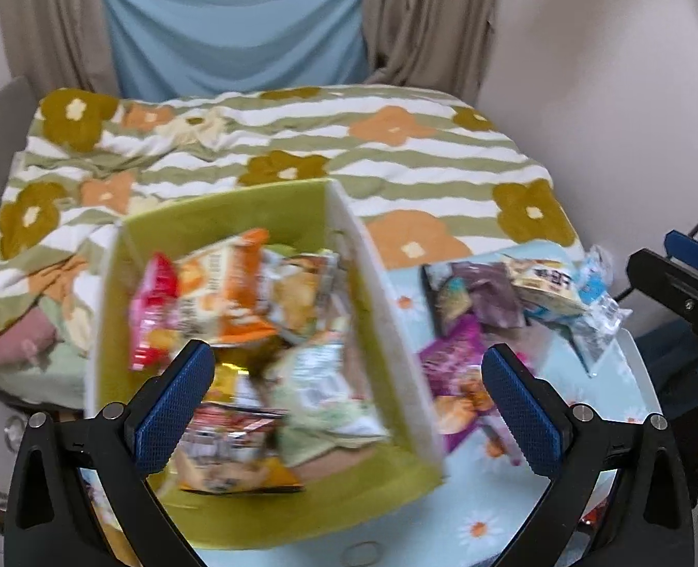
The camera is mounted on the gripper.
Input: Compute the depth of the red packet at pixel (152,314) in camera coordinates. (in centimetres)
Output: About 25.7 centimeters
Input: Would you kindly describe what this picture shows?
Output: A two-fingered gripper is held over an open yellow-green box of snack packets, with more packets beside it on a light blue daisy-patterned surface and a flowered, striped quilt behind.
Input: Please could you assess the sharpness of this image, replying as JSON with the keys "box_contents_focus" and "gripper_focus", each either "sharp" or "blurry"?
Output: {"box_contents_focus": "blurry", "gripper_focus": "sharp"}
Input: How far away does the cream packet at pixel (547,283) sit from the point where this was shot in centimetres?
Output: About 35.3 centimeters
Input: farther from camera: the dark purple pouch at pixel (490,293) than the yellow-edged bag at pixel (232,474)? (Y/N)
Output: Y
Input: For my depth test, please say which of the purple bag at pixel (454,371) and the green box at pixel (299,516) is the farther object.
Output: The purple bag
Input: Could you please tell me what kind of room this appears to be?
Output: A bedroom
